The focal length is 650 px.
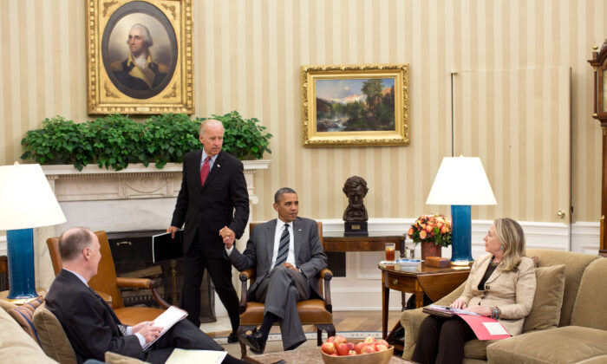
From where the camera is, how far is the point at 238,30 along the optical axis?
21.3 ft

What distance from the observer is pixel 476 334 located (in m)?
3.75

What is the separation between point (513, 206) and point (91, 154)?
160 inches

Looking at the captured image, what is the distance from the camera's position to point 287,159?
6.62 m

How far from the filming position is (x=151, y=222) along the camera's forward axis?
20.3 ft

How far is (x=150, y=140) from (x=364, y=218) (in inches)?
84.0

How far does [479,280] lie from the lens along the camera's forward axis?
13.7ft

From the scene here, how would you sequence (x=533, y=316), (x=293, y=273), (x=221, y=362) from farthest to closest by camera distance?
(x=293, y=273)
(x=533, y=316)
(x=221, y=362)

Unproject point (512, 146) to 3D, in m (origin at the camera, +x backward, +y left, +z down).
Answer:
(-6.46, -2.06, -0.36)

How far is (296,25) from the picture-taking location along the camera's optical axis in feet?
21.5

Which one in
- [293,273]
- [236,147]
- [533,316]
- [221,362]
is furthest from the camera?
[236,147]

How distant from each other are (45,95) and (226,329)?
9.04 feet

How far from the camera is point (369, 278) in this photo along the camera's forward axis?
664cm

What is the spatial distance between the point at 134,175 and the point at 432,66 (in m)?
3.11

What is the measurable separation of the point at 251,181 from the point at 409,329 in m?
2.66

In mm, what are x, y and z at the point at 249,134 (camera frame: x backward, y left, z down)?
(-6109, 506, -441)

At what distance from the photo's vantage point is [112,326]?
123 inches

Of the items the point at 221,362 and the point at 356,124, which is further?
the point at 356,124

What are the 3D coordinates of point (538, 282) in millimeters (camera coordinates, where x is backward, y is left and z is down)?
(-3957, -1418, 605)

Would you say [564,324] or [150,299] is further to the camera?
[150,299]

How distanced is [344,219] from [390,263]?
1317mm

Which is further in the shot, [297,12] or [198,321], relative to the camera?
[297,12]

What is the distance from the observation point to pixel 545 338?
357 cm
